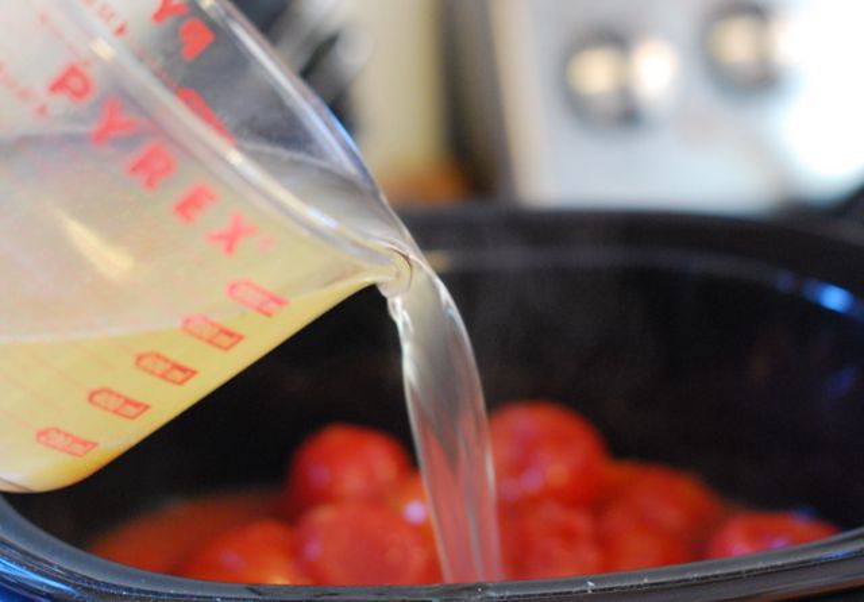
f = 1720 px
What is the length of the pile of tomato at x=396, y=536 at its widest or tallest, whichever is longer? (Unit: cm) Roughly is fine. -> ~24 centimeters
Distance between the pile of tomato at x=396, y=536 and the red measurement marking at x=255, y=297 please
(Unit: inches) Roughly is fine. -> ~5 inches
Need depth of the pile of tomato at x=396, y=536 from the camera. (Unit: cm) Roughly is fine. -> ~53 centimeters
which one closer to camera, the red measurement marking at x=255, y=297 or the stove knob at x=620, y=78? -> the red measurement marking
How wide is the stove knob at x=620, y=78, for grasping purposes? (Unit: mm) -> ~47 millimeters
